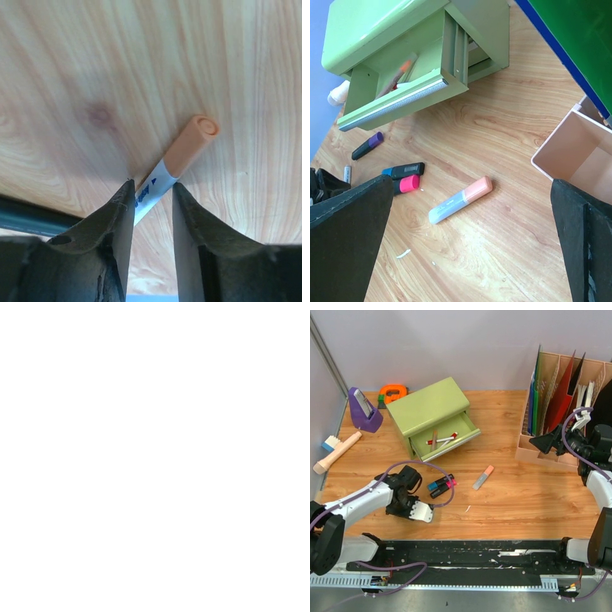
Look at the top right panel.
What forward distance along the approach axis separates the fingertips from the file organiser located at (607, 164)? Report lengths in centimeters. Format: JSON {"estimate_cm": 10}
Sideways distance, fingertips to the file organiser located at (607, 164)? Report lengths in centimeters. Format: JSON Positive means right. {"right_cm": 15}
